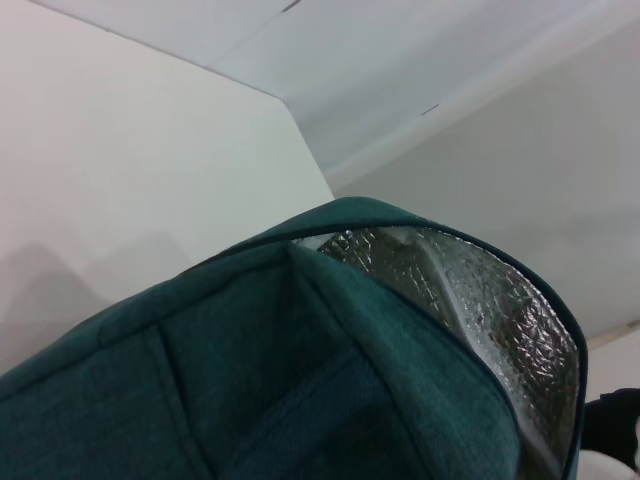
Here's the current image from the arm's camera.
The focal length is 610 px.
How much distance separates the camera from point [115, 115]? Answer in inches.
18in
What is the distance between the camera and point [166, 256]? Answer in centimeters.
43cm
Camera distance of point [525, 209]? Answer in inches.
55in
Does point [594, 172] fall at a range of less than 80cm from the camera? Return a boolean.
False
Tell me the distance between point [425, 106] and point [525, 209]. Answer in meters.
0.41m
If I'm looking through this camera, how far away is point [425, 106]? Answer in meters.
1.16m
